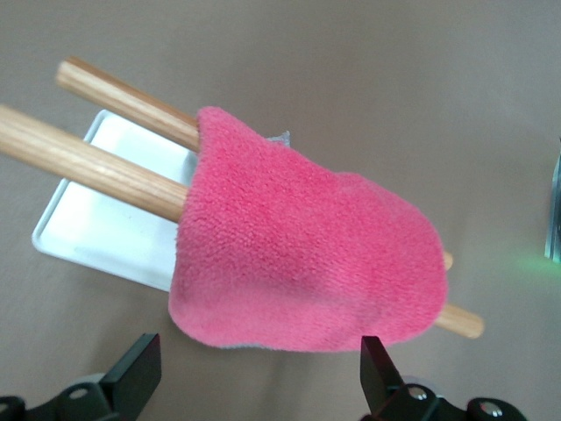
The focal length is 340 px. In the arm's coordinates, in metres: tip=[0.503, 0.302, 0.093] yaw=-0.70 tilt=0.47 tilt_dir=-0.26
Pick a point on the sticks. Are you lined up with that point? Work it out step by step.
Sticks: pixel (96, 162)
Going straight down, the gripper lands at: (252, 336)
Gap right in the image ≈ -0.071 m
Gap up in the image ≈ 0.075 m
Image right, in the arm's axes = (cos(yaw), sin(yaw)) = (cos(-0.70), sin(-0.70)) = (0.765, -0.644)
Image up, in the arm's axes = (-sin(yaw), cos(yaw)) = (0.644, 0.765)
Move = gap right × image right + gap up × image up = -0.071 × (0.765, -0.644) + 0.075 × (0.644, 0.765) = (-0.006, 0.103) m
Target = tip + move = (0.503, 0.302) + (-0.006, 0.103) = (0.497, 0.405) m
Length of the move = √((-0.006)² + 0.103²) = 0.103 m
Lined up (within 0.02 m)? 0.103 ≥ 0.02, so no
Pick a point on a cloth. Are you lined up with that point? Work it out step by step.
Cloth: pixel (298, 254)
Going straight down, the gripper lands at: (252, 336)
Gap right in the image ≈ 0.003 m
Gap up in the image ≈ 0.042 m
Image right, in the arm's axes = (cos(yaw), sin(yaw)) = (cos(-0.70), sin(-0.70)) = (0.765, -0.644)
Image up, in the arm's axes = (-sin(yaw), cos(yaw)) = (0.644, 0.765)
Move = gap right × image right + gap up × image up = 0.003 × (0.765, -0.644) + 0.042 × (0.644, 0.765) = (0.029, 0.030) m
Target = tip + move = (0.503, 0.302) + (0.029, 0.030) = (0.532, 0.332) m
Length of the move = √(0.029² + 0.030²) = 0.042 m
Lined up (within 0.02 m)? 0.042 ≥ 0.02, so no
